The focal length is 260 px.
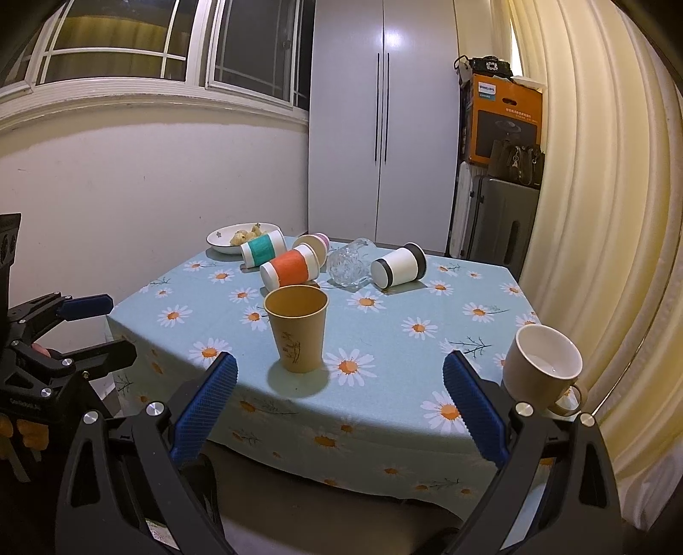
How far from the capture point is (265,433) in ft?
1.02

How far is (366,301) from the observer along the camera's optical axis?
17.53 inches

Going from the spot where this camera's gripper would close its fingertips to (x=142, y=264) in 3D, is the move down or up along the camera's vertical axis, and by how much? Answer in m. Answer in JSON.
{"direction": "up", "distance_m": 0.101}

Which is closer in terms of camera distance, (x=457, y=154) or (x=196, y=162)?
(x=196, y=162)

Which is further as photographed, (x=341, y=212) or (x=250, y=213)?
(x=341, y=212)

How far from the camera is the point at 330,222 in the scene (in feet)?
6.07

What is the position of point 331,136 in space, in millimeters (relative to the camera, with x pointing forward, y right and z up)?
(1565, -45, 990)

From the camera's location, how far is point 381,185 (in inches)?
64.19

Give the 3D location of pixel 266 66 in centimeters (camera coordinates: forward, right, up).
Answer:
(104.5, -40.2, 121.3)

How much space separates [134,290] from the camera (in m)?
0.66

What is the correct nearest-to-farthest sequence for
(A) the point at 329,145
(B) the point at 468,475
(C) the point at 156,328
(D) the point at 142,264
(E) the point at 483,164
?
(B) the point at 468,475
(C) the point at 156,328
(D) the point at 142,264
(E) the point at 483,164
(A) the point at 329,145

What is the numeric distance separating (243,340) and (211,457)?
46.0cm

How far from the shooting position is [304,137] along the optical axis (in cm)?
160.3

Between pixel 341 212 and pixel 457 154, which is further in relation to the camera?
pixel 341 212

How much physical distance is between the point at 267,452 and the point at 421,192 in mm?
1633

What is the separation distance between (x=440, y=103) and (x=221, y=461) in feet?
6.53

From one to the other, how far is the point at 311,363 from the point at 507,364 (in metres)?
0.23

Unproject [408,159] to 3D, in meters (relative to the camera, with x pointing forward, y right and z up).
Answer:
(1.498, 0.447, 0.793)

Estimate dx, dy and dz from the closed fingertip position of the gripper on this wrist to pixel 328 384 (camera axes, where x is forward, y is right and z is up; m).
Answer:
(0.153, -0.012, -0.077)

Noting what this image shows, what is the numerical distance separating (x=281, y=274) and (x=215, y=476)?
1.767 ft

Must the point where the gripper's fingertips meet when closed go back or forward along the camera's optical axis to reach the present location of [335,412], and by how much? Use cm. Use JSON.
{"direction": "forward", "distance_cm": 11.9}

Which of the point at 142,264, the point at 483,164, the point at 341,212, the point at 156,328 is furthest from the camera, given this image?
the point at 341,212

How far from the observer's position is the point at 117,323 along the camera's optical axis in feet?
1.14

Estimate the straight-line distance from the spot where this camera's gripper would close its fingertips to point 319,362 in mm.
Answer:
188

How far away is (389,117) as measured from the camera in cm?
140.7

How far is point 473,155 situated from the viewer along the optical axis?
115.1 centimetres

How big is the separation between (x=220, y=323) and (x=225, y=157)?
2.956 ft
